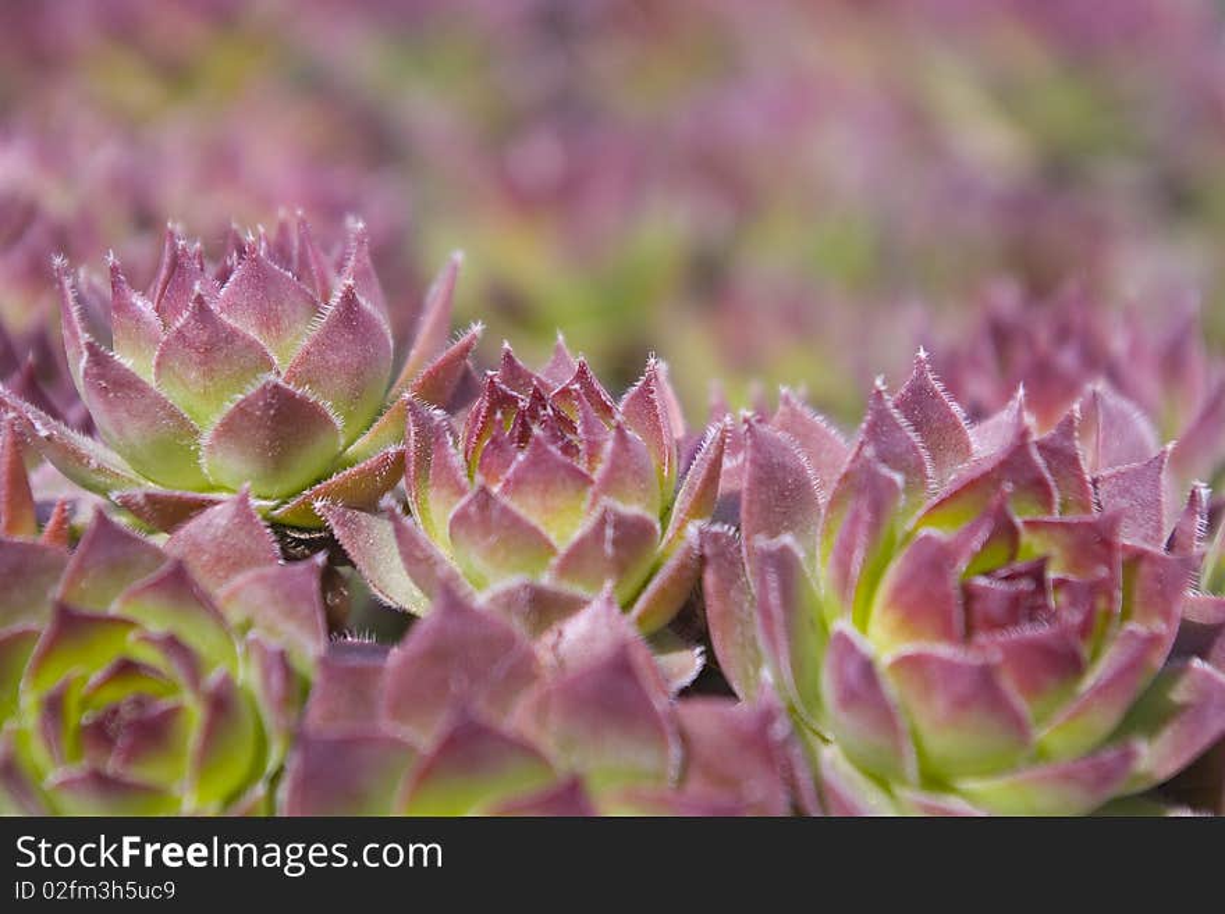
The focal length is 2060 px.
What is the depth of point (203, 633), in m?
0.18
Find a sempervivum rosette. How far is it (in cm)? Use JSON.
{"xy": [525, 729], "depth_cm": 17.3}
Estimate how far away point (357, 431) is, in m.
0.20
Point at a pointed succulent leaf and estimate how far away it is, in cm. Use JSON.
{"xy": [345, 362], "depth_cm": 19.4}
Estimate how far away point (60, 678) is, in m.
0.18
